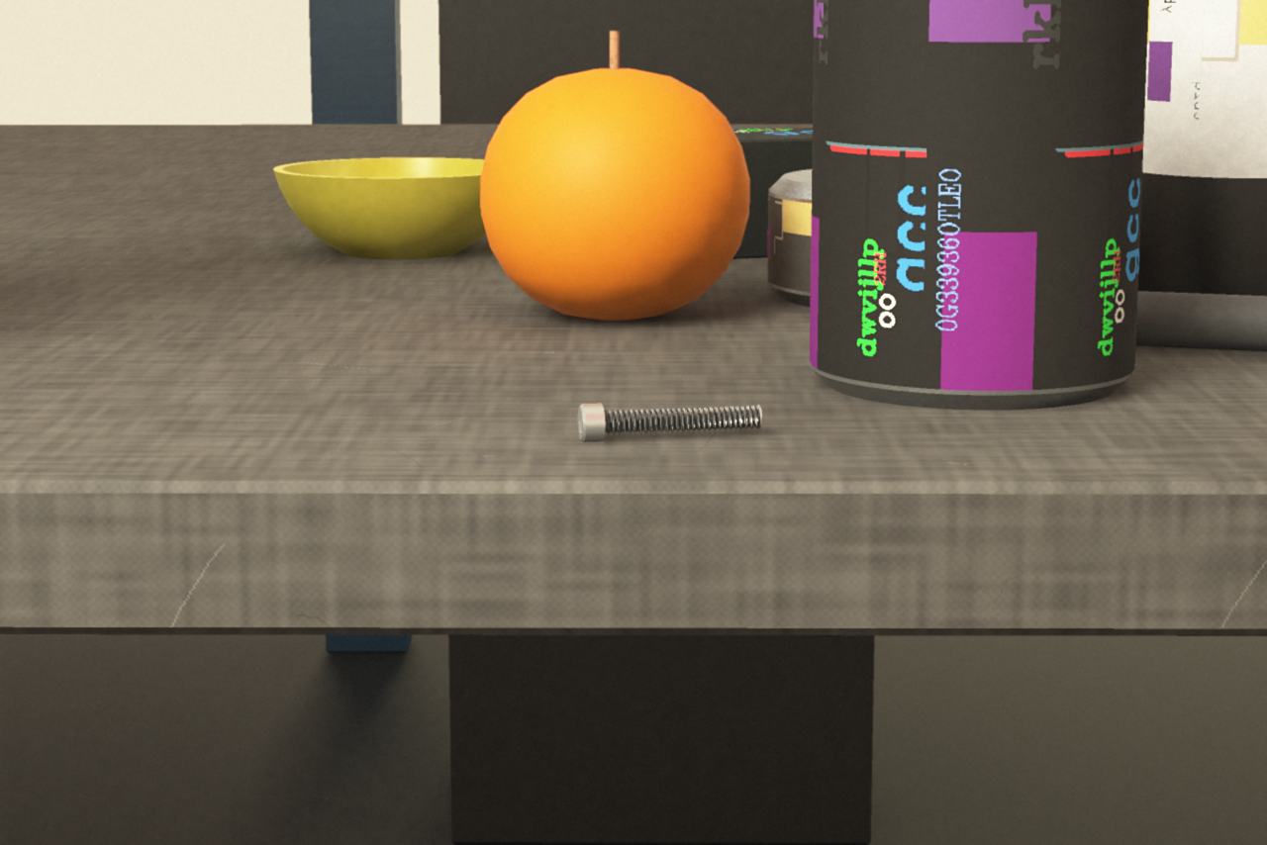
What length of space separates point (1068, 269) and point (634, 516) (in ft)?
0.41

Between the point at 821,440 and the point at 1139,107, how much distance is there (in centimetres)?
11.0

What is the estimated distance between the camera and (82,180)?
1.08 metres

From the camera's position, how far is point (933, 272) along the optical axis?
51.1cm

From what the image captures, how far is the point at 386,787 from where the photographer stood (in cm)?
264.0

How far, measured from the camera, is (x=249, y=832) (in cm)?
250.1

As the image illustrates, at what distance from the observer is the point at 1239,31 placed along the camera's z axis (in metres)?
0.62

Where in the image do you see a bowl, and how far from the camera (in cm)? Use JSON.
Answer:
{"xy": [388, 204], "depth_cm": 76.3}

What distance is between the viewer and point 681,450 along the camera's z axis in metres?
0.48

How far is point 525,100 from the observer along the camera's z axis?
63.7 centimetres

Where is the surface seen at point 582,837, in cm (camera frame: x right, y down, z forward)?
(-5.3, 42.9, 246.0)

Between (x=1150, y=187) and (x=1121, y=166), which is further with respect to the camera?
(x=1150, y=187)

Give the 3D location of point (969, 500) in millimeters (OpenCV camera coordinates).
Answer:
(63, 15, 446)

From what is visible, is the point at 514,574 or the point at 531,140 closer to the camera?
the point at 514,574

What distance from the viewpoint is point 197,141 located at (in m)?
1.32

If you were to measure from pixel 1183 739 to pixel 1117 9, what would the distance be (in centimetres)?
239.8

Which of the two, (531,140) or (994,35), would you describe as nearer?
(994,35)

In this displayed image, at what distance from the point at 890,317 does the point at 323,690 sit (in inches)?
100.07
